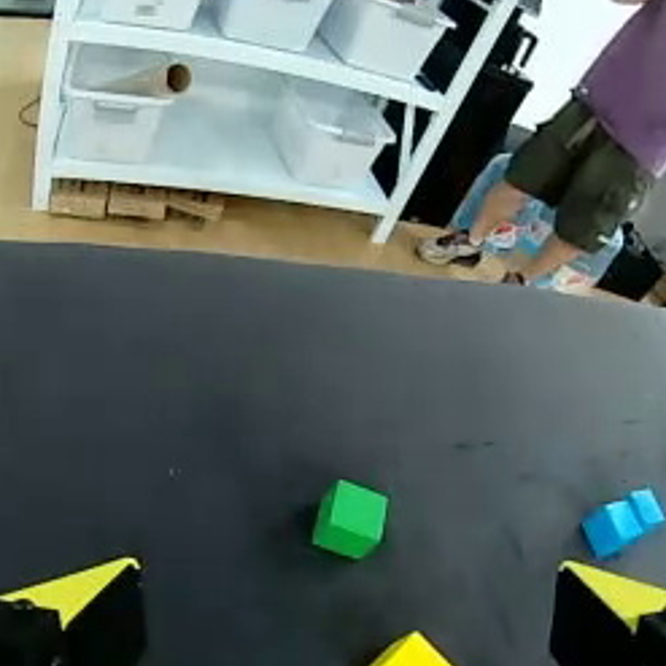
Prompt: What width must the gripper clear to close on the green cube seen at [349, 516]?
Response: Approx. 0.04m.

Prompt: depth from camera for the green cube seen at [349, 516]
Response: Approx. 0.29m.

